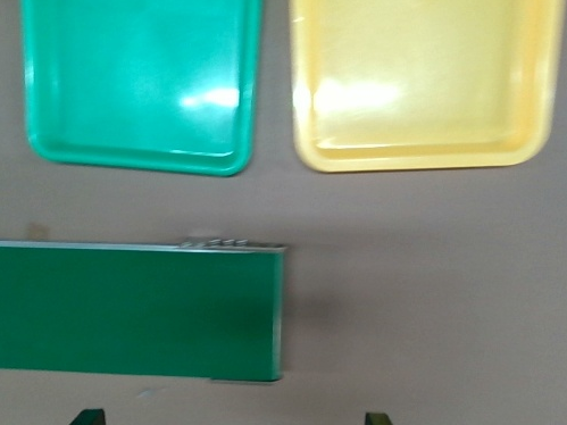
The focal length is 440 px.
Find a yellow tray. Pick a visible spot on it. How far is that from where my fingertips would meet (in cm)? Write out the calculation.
Where the fingertips would meet: at (239, 423), depth: about 16.4 cm
Yellow tray: at (424, 74), depth: about 47.8 cm
Forward = object depth - fingertip depth = 47.8 - 16.4 = 31.4 cm
Right of the fingertips: about 18.1 cm
Down from the fingertips: about -26.6 cm
Straight-line distance = sqrt(forward^2 + right^2 + down^2) = sqrt(31.4^2 + 18.1^2 + (-26.6)^2) = 45.0 cm
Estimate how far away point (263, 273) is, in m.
0.471
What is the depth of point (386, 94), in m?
0.485
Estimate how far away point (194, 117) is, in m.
0.502
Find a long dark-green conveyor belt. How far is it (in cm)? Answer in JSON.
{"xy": [90, 307], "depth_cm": 49.0}
